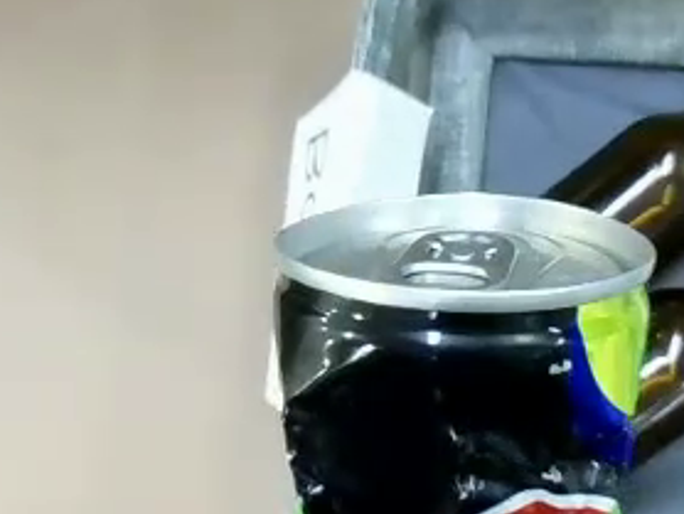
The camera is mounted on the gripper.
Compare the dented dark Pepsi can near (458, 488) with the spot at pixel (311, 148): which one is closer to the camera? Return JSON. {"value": "dented dark Pepsi can near (458, 488)"}
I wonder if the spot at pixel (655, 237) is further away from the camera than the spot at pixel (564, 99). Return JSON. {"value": false}
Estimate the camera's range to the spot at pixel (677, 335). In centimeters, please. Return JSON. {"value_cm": 31.1}
